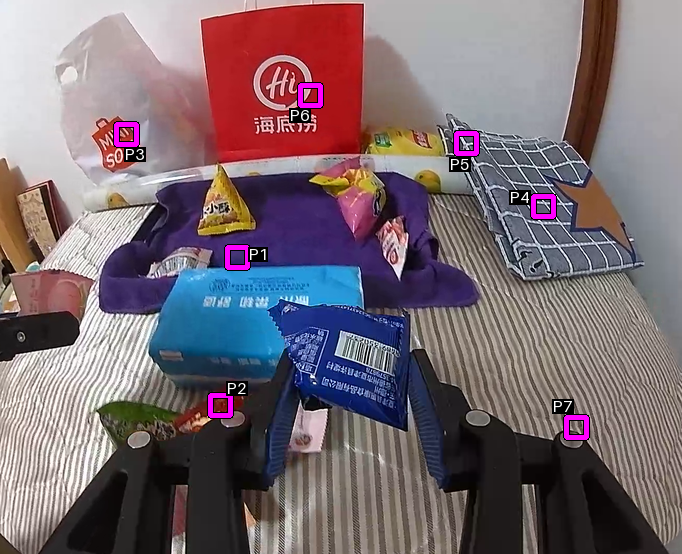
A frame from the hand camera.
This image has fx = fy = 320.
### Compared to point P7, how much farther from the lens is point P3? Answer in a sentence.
Seen from the camera, point P3 lies further off than point P7 by about 192 mm.

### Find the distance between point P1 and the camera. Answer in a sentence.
In camera coordinates, point P1 has a depth of 345 mm.

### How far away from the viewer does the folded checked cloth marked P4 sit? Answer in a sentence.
Along the camera's viewing axis, the folded checked cloth marked P4 is 378 mm out.

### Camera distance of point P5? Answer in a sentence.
The camera is separated from point P5 by 399 mm.

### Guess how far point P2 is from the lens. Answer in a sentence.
The photo places point P2 at a depth of 191 mm.

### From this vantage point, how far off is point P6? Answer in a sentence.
The distance between the lens and point P6 is 400 mm.

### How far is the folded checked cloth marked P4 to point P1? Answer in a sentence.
The distance of the folded checked cloth marked P4 from point P1 is about 405 mm.

